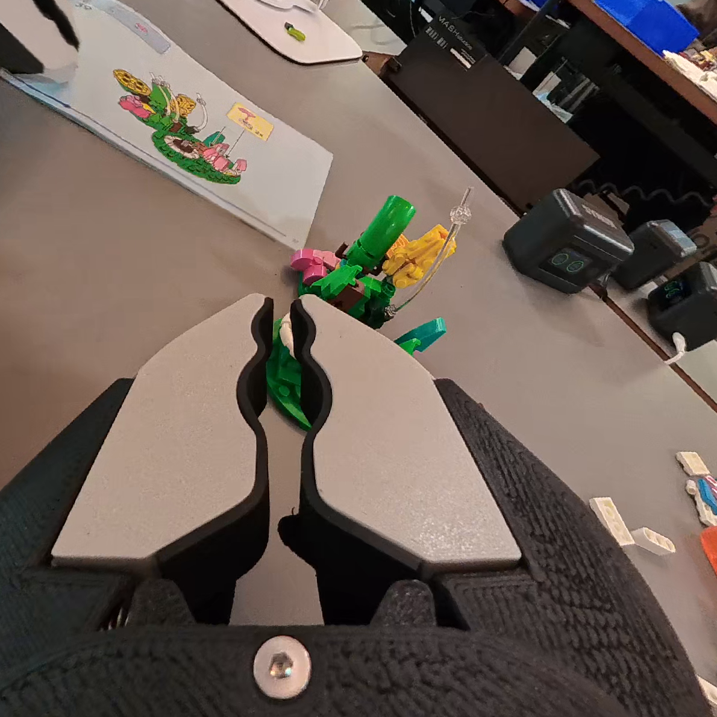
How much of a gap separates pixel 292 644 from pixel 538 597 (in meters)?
0.031

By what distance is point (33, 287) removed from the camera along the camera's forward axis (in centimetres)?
15.9

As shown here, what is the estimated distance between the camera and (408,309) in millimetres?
294

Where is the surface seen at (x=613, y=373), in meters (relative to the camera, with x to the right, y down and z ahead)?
(0.190, 0.009, 0.408)

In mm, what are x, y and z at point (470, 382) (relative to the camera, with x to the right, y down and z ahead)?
(60, 12, 288)

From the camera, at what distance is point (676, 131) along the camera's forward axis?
1.448 m

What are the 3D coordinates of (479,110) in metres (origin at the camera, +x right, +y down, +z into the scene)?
(0.136, -0.292, 0.577)

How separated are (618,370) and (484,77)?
1.229 feet

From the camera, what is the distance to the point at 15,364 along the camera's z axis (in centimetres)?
14.2

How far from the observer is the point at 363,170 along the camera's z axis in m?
0.360

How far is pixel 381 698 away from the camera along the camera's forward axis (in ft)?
0.166

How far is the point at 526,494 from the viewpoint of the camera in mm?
79

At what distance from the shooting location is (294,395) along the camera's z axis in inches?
7.84

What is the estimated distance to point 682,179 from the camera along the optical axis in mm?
1532
